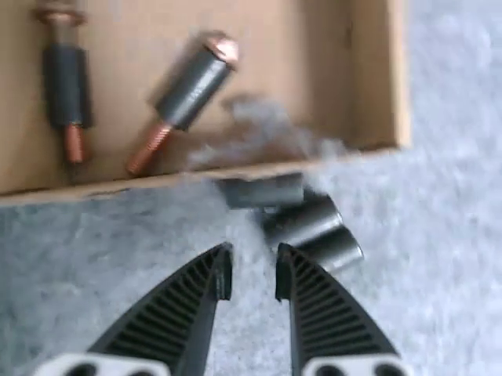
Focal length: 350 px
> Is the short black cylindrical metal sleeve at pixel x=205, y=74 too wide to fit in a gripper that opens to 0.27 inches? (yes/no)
Yes
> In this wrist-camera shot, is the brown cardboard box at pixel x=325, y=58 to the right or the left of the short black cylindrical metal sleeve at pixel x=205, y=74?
Right
